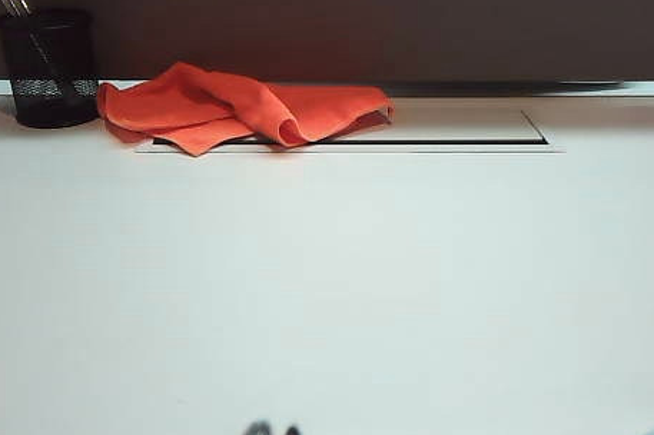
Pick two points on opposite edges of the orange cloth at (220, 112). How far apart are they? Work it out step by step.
Physical size ≈ 25.7 cm
Endpoints: (97, 97), (347, 129)
Size in pixels = √((347 - 97)² + (129 - 97)²) = 252 px
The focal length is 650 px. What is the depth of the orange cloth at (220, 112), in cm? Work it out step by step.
Depth = focal length × physical size / size in pixels = 650 × 25.7 / 252 = 66.3 cm
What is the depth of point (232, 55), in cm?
69.9
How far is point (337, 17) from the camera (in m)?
0.680
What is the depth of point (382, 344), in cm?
36.3
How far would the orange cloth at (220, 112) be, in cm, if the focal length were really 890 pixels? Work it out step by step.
Depth = focal length × physical size / size in pixels = 890 × 25.7 / 252 = 90.8 cm
